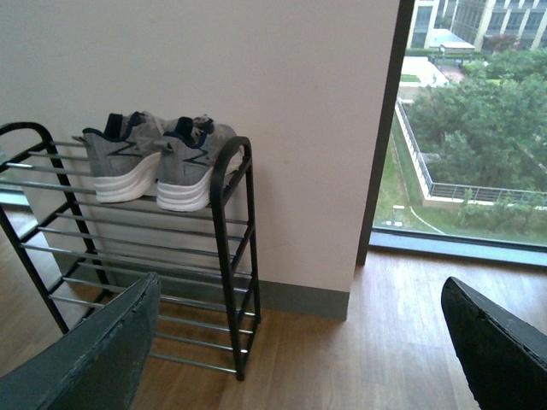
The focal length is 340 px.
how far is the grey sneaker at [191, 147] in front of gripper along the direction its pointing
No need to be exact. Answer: Looking down the gripper's axis, the fingertips are behind the grey sneaker at [191, 147] by 0.41 meters.
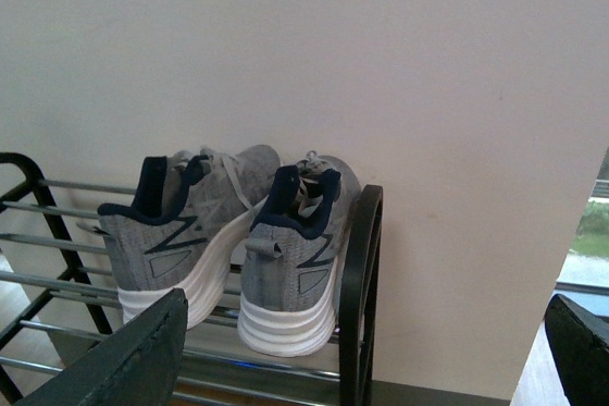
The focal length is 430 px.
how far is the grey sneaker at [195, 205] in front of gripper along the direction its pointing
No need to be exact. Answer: Looking down the gripper's axis, the fingertips are behind the grey sneaker at [195, 205] by 0.27 meters.
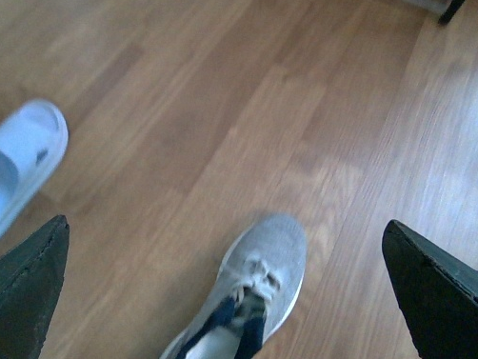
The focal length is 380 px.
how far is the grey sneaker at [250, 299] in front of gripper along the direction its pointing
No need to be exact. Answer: Looking down the gripper's axis, the fingertips are behind the grey sneaker at [250, 299] by 0.19 meters.
